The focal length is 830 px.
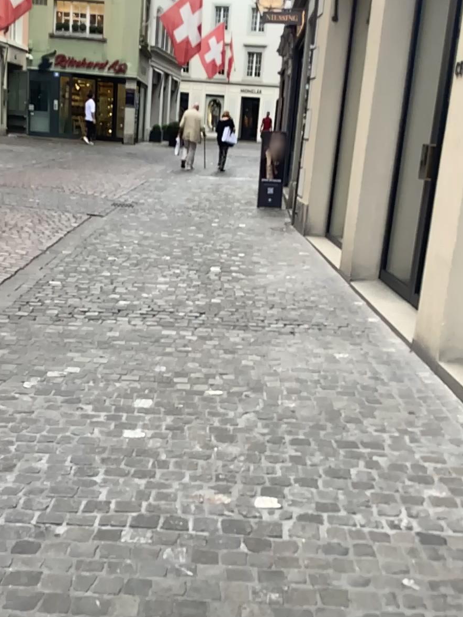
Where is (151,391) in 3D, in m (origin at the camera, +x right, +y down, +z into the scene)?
(-0.39, 0.41, 4.05)

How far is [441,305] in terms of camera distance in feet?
15.6

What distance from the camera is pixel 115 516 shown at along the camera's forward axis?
2.83 meters

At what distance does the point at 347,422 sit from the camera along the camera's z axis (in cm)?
384

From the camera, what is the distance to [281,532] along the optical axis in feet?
9.16

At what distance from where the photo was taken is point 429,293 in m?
4.86

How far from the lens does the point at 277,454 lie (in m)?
3.44

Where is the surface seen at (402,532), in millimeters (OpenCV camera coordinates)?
(592, 777, 2855)

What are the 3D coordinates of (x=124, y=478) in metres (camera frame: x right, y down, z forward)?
(-0.41, 0.65, 3.13)

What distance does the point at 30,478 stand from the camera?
3.09 m

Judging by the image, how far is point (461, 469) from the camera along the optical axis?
3429mm

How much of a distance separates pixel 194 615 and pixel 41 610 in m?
0.43

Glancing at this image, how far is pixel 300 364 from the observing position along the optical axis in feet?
15.1
